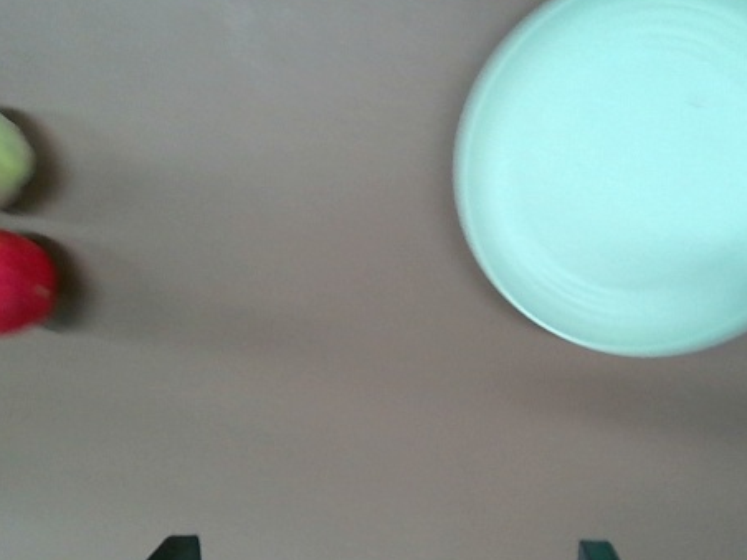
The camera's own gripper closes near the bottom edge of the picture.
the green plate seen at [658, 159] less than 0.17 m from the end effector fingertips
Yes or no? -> No
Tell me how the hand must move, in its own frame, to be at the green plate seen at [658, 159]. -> Right by 0.150 m; up by 0.132 m; forward by 0.247 m
